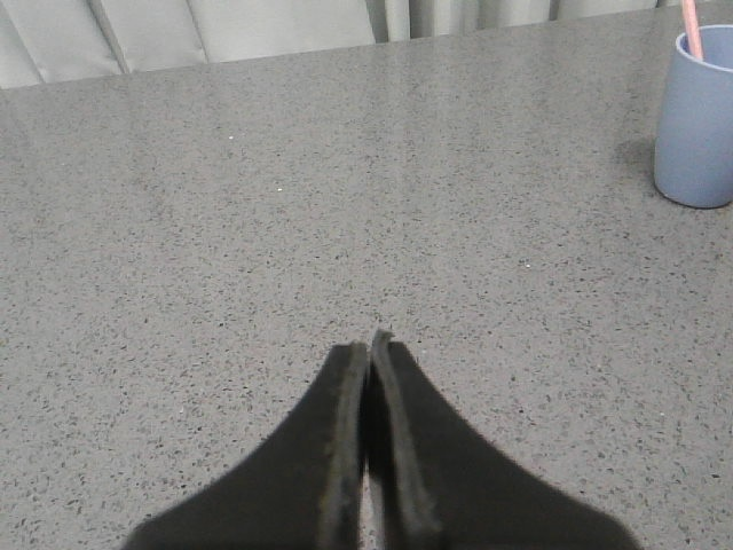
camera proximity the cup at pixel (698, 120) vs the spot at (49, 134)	cup at pixel (698, 120)
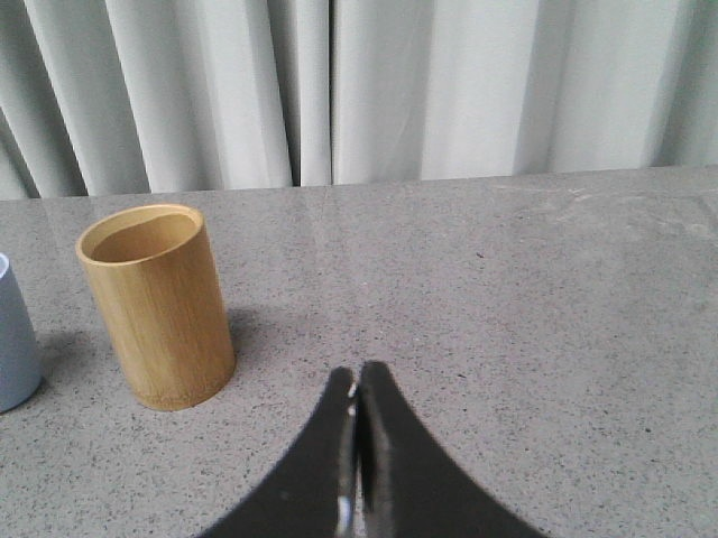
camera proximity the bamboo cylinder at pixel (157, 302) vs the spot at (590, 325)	bamboo cylinder at pixel (157, 302)
